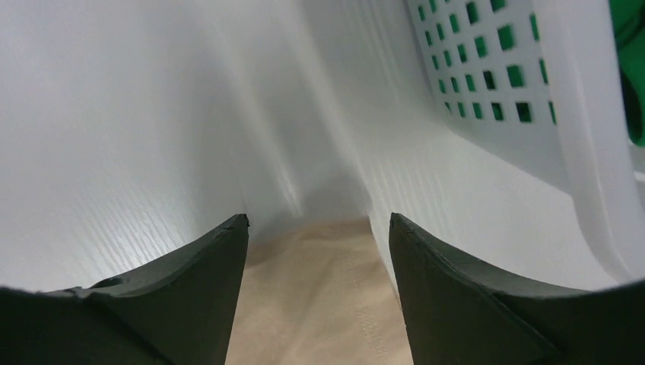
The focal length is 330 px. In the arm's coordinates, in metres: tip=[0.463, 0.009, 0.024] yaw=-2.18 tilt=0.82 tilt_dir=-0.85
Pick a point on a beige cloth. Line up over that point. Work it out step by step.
Beige cloth: pixel (319, 315)
Spot straight below the gripper: (312, 216)
Gap right in the picture ≈ 0.004 m
Gap up in the picture ≈ -0.053 m
Picture right, in the arm's axes = (cos(yaw), sin(yaw)) = (cos(-2.18), sin(-2.18)) = (-0.572, -0.820)
Picture up, in the arm's axes = (-sin(yaw), cos(yaw)) = (0.820, -0.572)
Move = gap right × picture right + gap up × picture up = 0.004 × (-0.572, -0.820) + (-0.053) × (0.820, -0.572) = (-0.046, 0.027) m
Goal = tip + move = (0.463, 0.009) + (-0.046, 0.027) = (0.417, 0.036) m
Length of the move = √((-0.046)² + 0.027²) = 0.053 m
Lined up already (within 0.02 m)? 0.053 ≥ 0.02, so no
